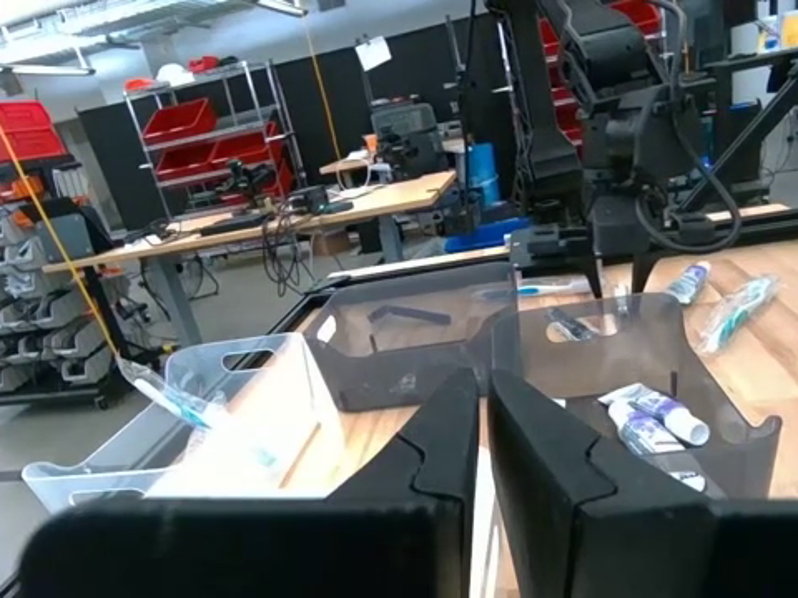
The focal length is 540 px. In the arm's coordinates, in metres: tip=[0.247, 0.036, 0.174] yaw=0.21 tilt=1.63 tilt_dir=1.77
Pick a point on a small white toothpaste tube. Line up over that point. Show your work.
Small white toothpaste tube: pixel (685, 426)
Spot straight below the gripper: below the picture
Gap right in the picture ≈ 0.122 m
Gap up in the picture ≈ 0.197 m
Picture right, in the arm's axes = (cos(yaw), sin(yaw)) = (cos(0.21), sin(0.21)) = (0.978, 0.208)
Picture up, in the arm's axes = (-sin(yaw), cos(yaw)) = (-0.208, 0.978)
Move = gap right · picture right + gap up · picture up = 0.122 · (0.978, 0.208) + 0.197 · (-0.208, 0.978) = (0.078, 0.218) m
Goal = tip + move = (0.247, 0.036) + (0.078, 0.218) = (0.325, 0.254) m
Length of the move = √(0.078² + 0.218²) = 0.232 m
Already lined up (within 0.02 m)? 0.232 ≥ 0.02, so no
